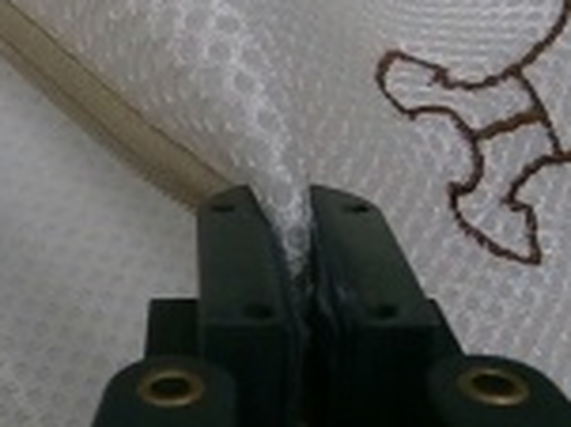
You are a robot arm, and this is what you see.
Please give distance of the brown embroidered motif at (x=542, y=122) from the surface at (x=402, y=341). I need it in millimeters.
131
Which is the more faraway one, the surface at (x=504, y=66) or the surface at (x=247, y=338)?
surface at (x=504, y=66)
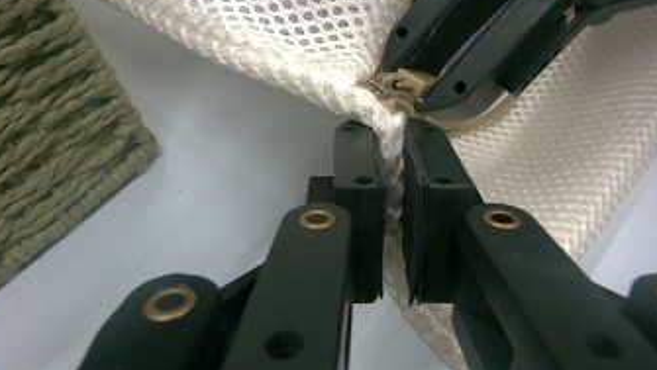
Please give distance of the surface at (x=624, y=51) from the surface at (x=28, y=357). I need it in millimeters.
218
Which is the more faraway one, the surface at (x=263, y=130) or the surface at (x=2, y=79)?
surface at (x=263, y=130)
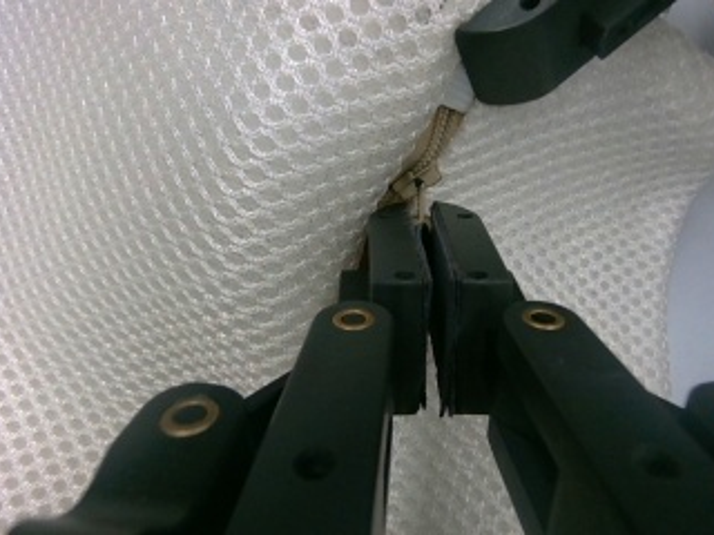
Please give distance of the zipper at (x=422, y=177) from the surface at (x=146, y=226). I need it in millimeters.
69
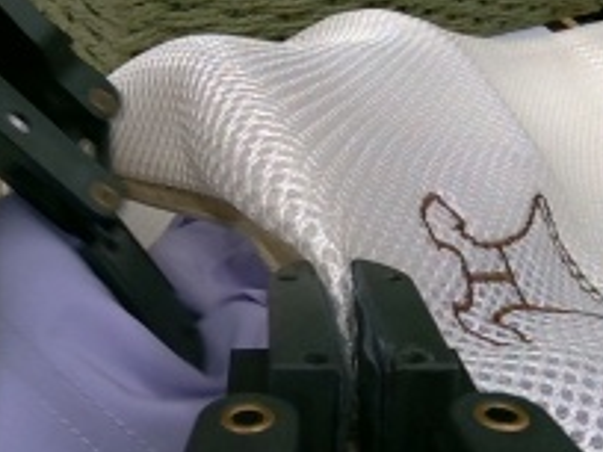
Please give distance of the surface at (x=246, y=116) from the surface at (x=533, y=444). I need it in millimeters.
104
